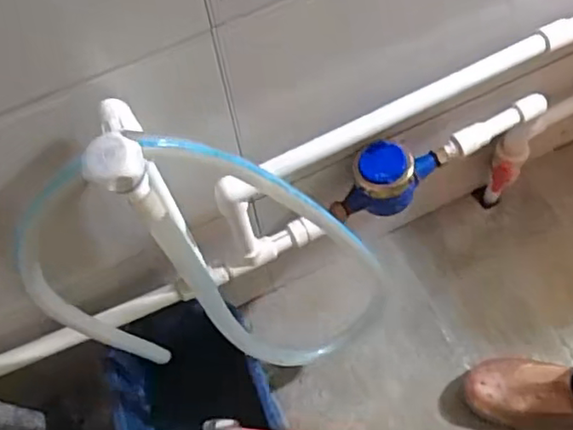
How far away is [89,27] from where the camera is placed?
0.746 meters

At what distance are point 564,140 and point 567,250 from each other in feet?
0.673

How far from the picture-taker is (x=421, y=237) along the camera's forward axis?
1.047 metres

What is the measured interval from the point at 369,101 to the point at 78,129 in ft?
1.311

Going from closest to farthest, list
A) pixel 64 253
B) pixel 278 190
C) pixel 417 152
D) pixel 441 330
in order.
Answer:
pixel 278 190 → pixel 64 253 → pixel 417 152 → pixel 441 330

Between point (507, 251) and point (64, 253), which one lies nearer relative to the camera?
point (64, 253)

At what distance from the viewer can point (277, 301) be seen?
1015mm

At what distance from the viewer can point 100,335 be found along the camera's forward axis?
2.351 ft

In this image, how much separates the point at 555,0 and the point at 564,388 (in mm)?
517

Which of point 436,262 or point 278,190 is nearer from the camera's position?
point 278,190

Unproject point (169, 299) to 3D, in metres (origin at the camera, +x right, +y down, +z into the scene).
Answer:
(-0.150, 0.108, 0.800)

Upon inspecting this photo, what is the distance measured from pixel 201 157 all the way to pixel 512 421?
0.633 meters

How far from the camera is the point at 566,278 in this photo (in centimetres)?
101.8

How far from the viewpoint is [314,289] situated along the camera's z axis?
1021 millimetres

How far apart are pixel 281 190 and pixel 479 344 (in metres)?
0.504

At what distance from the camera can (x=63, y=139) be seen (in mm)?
566

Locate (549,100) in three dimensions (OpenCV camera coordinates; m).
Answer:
(0.384, -0.168, 0.904)

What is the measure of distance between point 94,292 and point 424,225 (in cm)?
55.7

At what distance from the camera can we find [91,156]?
0.460m

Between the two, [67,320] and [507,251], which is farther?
[507,251]

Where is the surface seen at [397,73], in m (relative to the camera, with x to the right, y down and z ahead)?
(0.141, -0.180, 0.790)

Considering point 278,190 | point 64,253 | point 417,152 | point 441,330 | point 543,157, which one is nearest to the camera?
point 278,190

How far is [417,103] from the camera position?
0.706m
